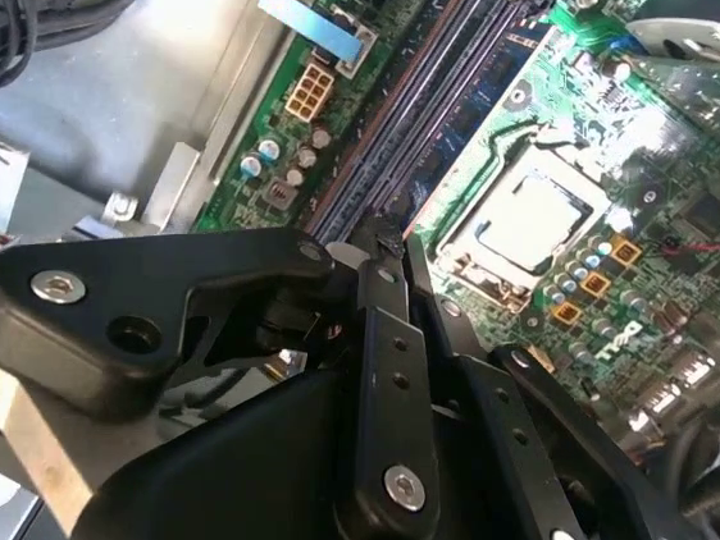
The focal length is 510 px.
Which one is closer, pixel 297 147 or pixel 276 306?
pixel 276 306

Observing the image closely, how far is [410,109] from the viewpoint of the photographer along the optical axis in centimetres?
17.6

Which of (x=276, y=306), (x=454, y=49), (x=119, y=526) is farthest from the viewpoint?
(x=454, y=49)

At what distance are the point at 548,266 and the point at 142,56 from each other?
188 mm

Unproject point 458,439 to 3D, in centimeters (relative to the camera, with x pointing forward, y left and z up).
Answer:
(8.7, -1.7, -2.9)

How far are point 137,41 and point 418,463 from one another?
7.66 inches

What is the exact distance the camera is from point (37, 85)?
0.661 ft

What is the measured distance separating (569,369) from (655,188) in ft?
0.32

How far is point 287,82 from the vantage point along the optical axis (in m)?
0.19

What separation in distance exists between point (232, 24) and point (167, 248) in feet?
0.45

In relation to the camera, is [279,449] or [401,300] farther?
[401,300]

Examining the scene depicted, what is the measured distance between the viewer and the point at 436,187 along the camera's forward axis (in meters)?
0.16

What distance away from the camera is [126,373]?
0.06m

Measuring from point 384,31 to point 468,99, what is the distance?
40mm

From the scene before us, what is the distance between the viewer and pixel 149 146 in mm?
213

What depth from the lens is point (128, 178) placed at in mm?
219

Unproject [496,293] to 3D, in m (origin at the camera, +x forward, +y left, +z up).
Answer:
(0.230, -0.062, -0.011)

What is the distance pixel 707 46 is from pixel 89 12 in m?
0.20

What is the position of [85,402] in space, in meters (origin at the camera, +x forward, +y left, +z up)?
(0.066, 0.036, -0.017)

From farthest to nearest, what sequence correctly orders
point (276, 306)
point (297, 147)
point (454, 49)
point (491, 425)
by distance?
1. point (297, 147)
2. point (454, 49)
3. point (276, 306)
4. point (491, 425)

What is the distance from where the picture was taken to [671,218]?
21.8cm

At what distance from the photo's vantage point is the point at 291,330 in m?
0.11

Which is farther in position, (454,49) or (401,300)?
(454,49)
